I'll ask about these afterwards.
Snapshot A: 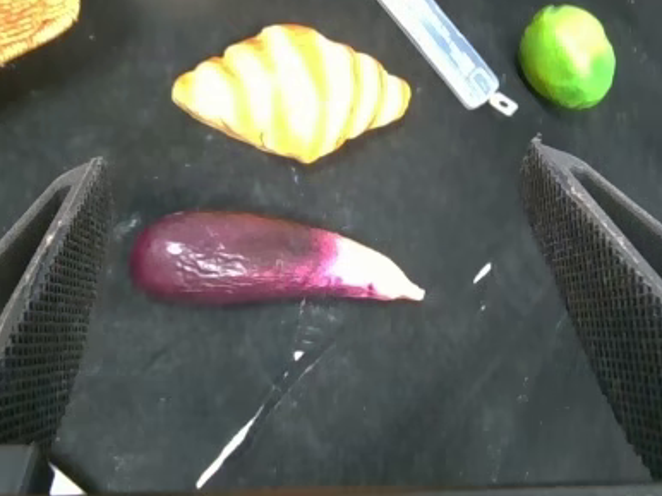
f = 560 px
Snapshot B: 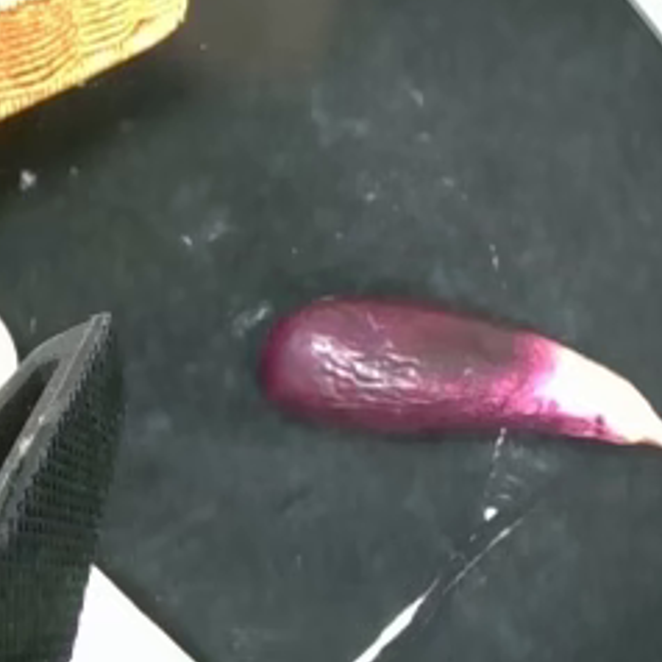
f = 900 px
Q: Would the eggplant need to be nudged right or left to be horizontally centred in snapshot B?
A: left
